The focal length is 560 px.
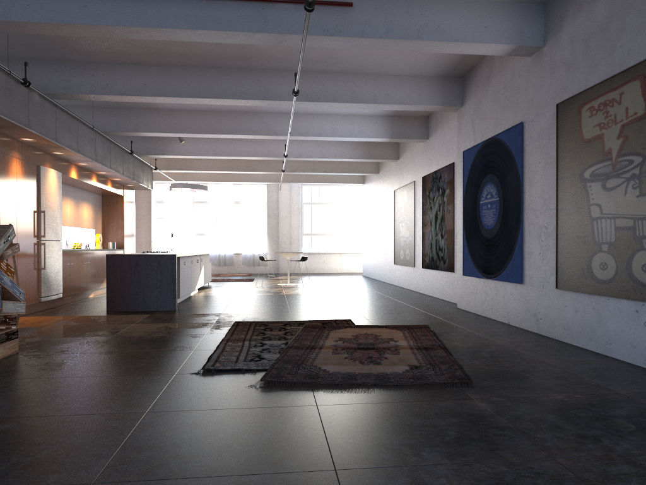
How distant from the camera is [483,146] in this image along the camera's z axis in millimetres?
8608

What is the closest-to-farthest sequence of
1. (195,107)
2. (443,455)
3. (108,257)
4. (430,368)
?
(443,455), (430,368), (108,257), (195,107)

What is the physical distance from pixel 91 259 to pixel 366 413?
10189 mm

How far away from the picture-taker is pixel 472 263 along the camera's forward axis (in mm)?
9083

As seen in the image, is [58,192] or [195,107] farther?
[195,107]

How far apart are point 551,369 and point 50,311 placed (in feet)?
26.7

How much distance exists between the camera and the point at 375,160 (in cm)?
1535

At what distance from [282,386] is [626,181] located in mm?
3598

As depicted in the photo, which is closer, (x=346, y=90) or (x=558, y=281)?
(x=558, y=281)

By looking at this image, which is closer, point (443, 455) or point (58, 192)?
point (443, 455)

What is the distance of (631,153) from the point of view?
16.7 feet

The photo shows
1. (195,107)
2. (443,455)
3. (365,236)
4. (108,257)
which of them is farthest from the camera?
(365,236)

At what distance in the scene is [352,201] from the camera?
78.9 feet

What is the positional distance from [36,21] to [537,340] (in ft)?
21.3

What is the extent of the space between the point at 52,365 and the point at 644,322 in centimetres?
529

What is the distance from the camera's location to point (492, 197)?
827 cm

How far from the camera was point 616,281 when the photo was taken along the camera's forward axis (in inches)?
209

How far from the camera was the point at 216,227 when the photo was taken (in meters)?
23.0

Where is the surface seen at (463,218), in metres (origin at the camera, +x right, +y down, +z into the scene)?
(1.99, -0.61, 9.52)

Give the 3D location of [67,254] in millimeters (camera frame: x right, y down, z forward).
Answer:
(-5302, -10, 10617)

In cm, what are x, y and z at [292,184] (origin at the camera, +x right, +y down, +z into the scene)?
(-228, -293, 2341)

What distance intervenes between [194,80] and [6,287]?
4714 mm

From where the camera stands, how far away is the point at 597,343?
5627 mm
